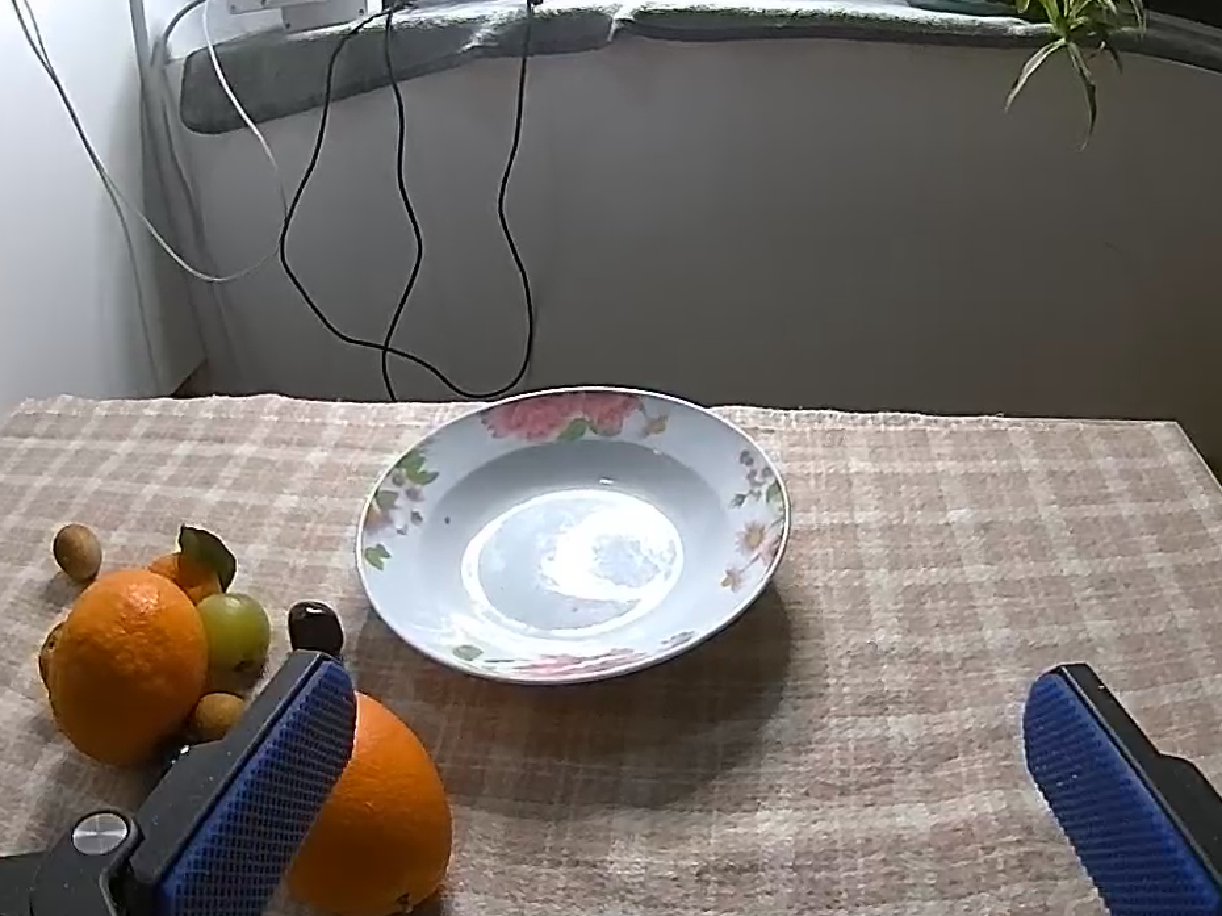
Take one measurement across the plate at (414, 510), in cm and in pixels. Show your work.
Actual span ≈ 17.5 cm
Edges: (358, 547), (791, 526)
Span in pixels = √((791 - 358)² + (547 - 526)²) = 434 px
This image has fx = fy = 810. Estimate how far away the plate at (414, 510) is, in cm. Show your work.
Distance from the camera = focal length × actual span / span in pixels = 810 × 17.5 / 434 = 32.7 cm
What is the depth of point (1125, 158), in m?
0.616
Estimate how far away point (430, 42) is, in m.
0.581
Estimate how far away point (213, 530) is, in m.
0.359
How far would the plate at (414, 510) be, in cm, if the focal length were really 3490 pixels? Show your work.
Distance from the camera = focal length × actual span / span in pixels = 3490 × 17.5 / 434 = 140.7 cm
